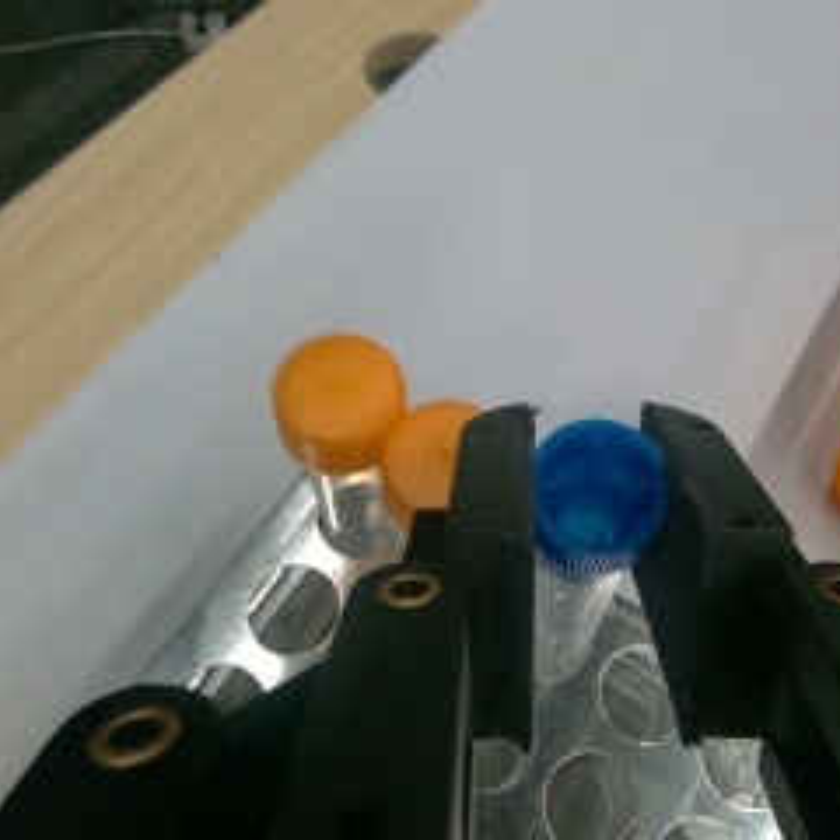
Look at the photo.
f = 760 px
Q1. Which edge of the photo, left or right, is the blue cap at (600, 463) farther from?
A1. left

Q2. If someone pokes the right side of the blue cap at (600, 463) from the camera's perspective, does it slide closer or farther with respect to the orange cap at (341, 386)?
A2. closer

